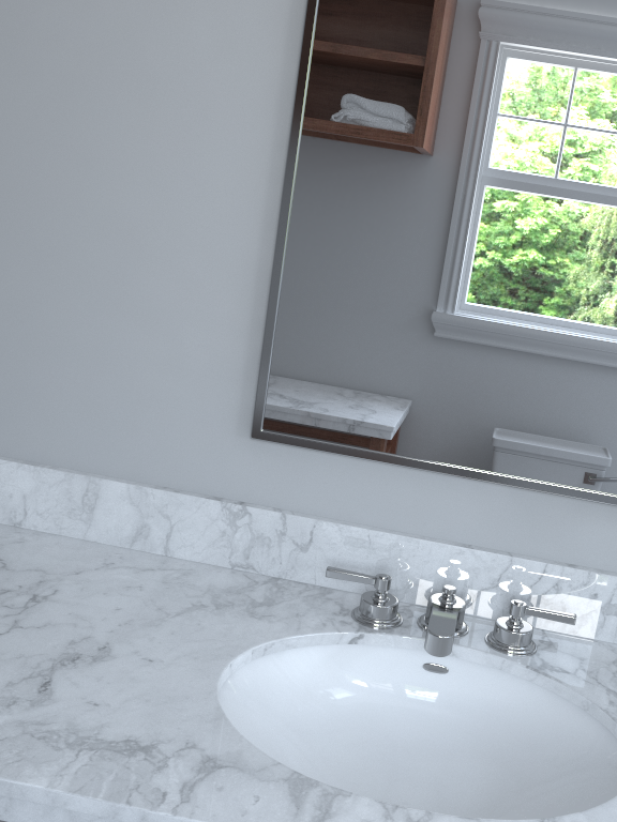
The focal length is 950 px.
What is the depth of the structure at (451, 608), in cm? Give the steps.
Edges: (355, 619), (574, 615)
Physical size ≈ 32.9 cm
Size in pixels = √((574 - 355)² + (619 - 615)²) = 219 px
Distance = focal length × physical size / size in pixels = 950 × 32.9 / 219 = 142.7 cm
